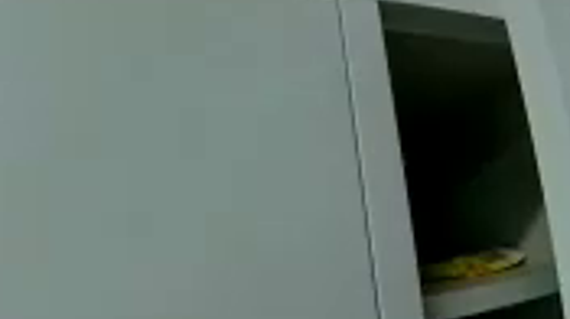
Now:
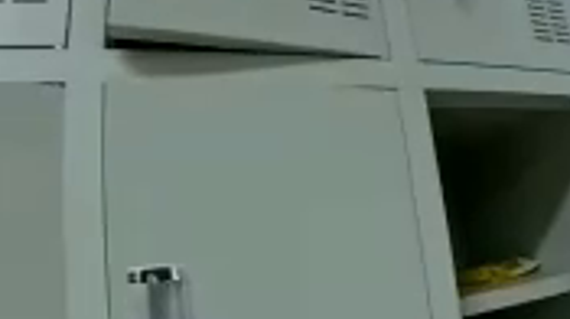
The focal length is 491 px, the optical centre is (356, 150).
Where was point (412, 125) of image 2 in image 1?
[357, 43]
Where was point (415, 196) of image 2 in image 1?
[359, 145]
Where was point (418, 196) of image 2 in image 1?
[364, 145]
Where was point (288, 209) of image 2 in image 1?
[154, 153]
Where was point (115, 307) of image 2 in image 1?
out of view
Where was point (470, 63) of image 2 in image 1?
out of view
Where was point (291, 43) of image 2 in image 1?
out of view
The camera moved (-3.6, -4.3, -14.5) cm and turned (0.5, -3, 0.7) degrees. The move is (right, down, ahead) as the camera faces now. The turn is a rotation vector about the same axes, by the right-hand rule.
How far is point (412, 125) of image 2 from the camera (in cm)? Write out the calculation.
Same point in image 1: (357, 43)
Lens distortion: small
Without the rotation = (357, 43) rotated by (-0.5, 3, -0.7) degrees = (381, 47)
Disparity in y = 47 - 125 = -78 px
Pixels from centre = 47 - 150 = -103 px
Depth = (focal length × move down - pixels from centre × move ahead) / disparity = (491 × (-4.3) - (-103) × (-14.5)) / (-78) = (-2111.3 - 1493.5) / (-78) = -3604.8 / (-78) = 46.2 cm
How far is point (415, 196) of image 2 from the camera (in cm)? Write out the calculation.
Same point in image 1: (359, 145)
Lens distortion: small
Without the rotation = (359, 145) rotated by (-0.5, 3, -0.7) degrees = (385, 149)
Disparity in y = 149 - 196 = -47 px
Pixels from centre = 149 - 150 = -1 px
Depth = (focal length × move down - pixels from centre × move ahead) / disparity = (491 × (-4.3) - (-1) × (-14.5)) / (-47) = (-2111.3 - 14.5) / (-47) = -2125.8 / (-47) = 45.2 cm
